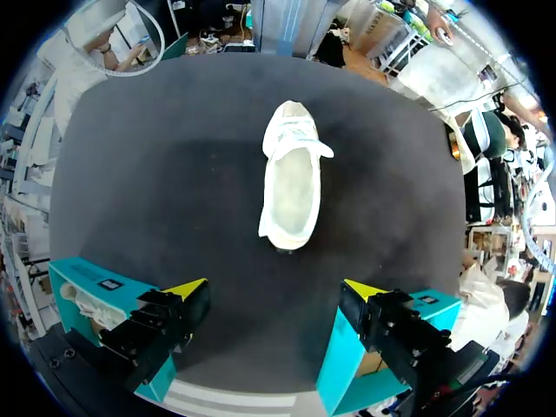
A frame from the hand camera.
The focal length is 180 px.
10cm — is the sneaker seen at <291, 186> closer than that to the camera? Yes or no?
No
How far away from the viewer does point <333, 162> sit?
It's roughly 37.9cm from the lens.
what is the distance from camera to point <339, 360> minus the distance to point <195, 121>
Estimated -6.8cm.
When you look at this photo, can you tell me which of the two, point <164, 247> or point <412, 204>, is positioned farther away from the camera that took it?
point <412, 204>
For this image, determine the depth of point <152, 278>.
Approximately 33.0cm.
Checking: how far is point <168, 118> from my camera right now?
Maybe 34.7cm.
